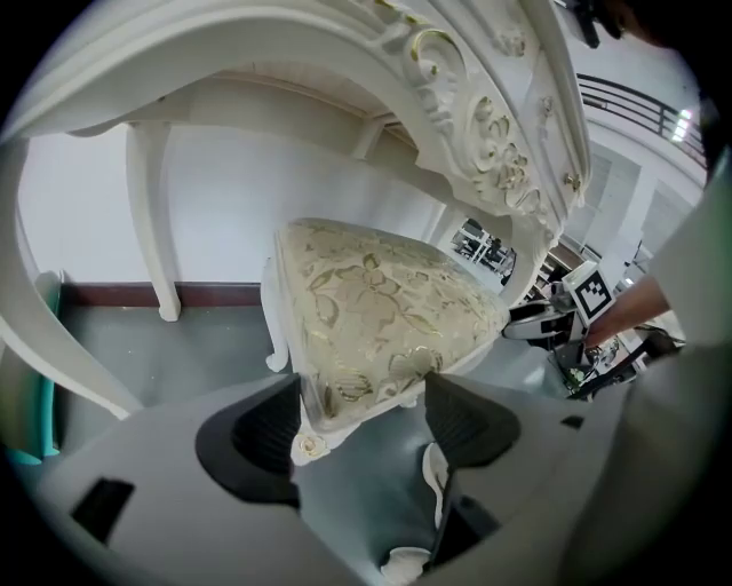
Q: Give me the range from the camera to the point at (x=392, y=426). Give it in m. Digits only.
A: 0.447
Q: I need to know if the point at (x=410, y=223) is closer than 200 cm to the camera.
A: yes
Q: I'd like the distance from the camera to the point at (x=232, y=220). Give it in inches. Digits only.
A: 14.9
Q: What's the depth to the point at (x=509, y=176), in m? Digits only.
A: 0.105
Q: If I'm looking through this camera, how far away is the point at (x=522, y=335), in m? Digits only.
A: 0.202
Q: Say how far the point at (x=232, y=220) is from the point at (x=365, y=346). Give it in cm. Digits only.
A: 50.6
